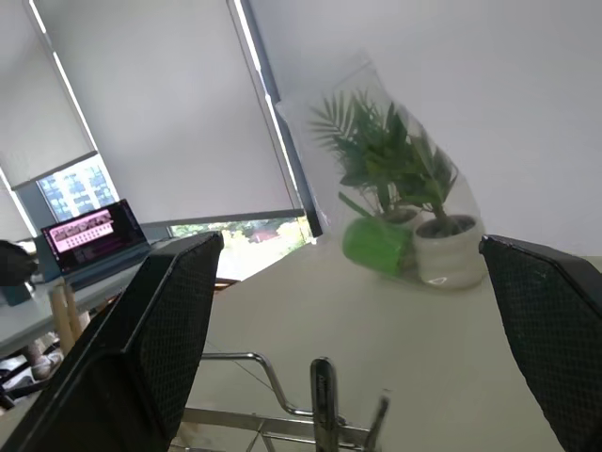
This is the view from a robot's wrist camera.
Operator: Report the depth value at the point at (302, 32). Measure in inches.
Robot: about 32.1in
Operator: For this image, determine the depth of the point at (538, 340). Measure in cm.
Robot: about 7.7cm
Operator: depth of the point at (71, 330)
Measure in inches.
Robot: about 9.2in
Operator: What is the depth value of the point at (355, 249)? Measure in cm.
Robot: about 60.1cm
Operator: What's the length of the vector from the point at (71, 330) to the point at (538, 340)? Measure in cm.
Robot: about 25.3cm
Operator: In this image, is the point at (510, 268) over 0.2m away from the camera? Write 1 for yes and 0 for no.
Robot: 0
